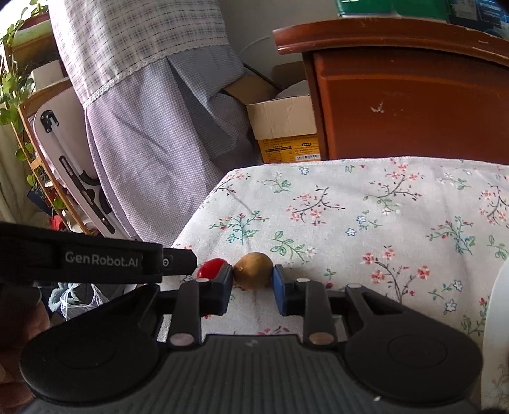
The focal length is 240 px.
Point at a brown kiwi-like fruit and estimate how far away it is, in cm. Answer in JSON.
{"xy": [253, 269], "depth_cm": 13.8}
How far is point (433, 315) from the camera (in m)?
0.107
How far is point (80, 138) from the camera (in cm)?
48.0
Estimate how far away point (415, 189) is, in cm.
19.5
